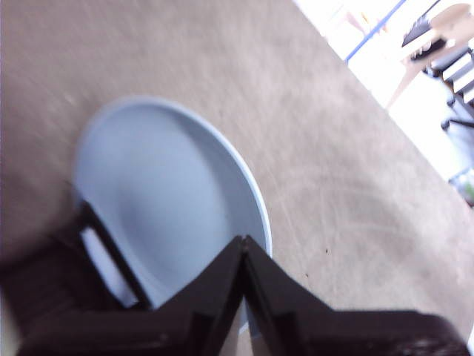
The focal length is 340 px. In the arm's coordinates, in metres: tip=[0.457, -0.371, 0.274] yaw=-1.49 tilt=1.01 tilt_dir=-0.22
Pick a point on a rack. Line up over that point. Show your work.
Rack: at (44, 275)
Spot straight below the gripper: (129, 346)
Error right in the picture ≈ -0.086 m
Error up in the picture ≈ 0.054 m
Picture right, in the arm's axes = (cos(yaw), sin(yaw)) = (cos(-1.49), sin(-1.49)) = (0.081, -0.997)
Picture up, in the arm's axes = (-sin(yaw), cos(yaw)) = (0.997, 0.081)
Move = error right × picture right + error up × picture up = -0.086 × (0.081, -0.997) + 0.054 × (0.997, 0.081) = (0.047, 0.090) m
New position = tip + move = (0.457, -0.371) + (0.047, 0.090) = (0.504, -0.281) m
Length of the move = √(0.047² + 0.090²) = 0.102 m
Lined up before the move (within 0.02 m)? 0.102 ≥ 0.02, so no
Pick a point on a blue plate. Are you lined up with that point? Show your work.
Blue plate: at (164, 186)
Spot straight below the gripper: (129, 346)
Error right in the picture ≈ -0.009 m (measured in the arm's xy plane; from this camera angle, the point appears right of the landing spot)
Error up in the picture ≈ 0.110 m
Picture right, in the arm's axes = (cos(yaw), sin(yaw)) = (cos(-1.49), sin(-1.49)) = (0.081, -0.997)
Picture up, in the arm's axes = (-sin(yaw), cos(yaw)) = (0.997, 0.081)
Move = error right × picture right + error up × picture up = -0.009 × (0.081, -0.997) + 0.110 × (0.997, 0.081) = (0.109, 0.018) m
New position = tip + move = (0.457, -0.371) + (0.109, 0.018) = (0.566, -0.353) m
Length of the move = √(0.109² + 0.018²) = 0.110 m
Lined up (within 0.02 m)? 0.110 ≥ 0.02, so no
